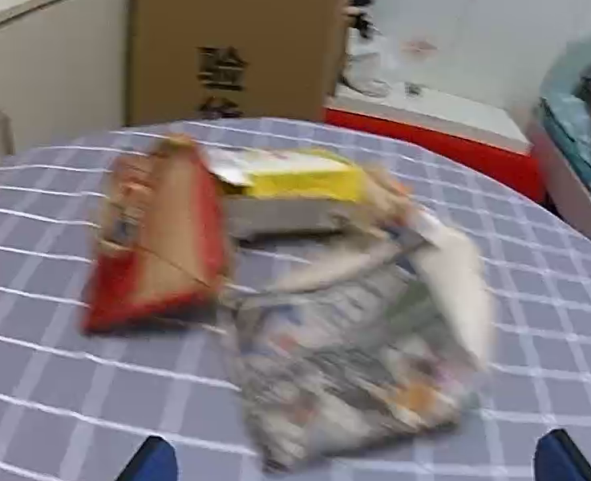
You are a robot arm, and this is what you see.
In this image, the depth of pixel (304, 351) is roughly 22.8 centimetres.
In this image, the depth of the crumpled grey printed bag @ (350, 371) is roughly 22.0 centimetres.
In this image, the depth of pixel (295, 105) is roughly 108.0 centimetres.
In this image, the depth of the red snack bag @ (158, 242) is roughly 23.5 centimetres.
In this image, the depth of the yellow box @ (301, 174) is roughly 29.2 centimetres.
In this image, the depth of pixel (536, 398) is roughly 23.9 centimetres.
